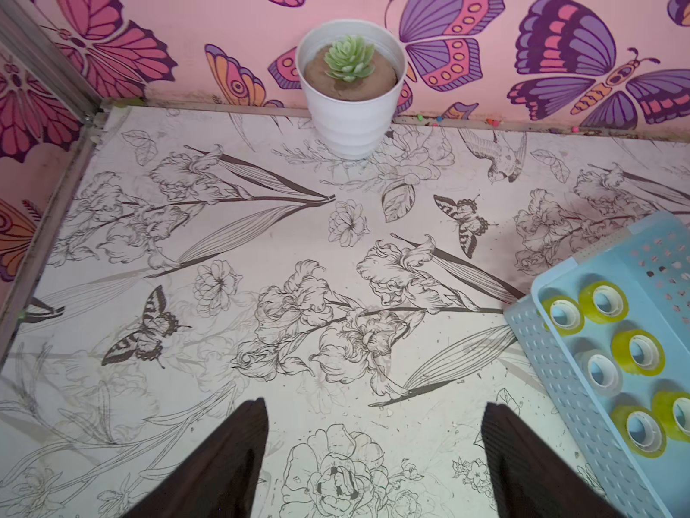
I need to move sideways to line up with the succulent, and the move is 2.5 centimetres to the left.
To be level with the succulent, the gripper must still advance 28.4 centimetres.
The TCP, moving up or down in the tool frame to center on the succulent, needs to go 8.3 centimetres up.
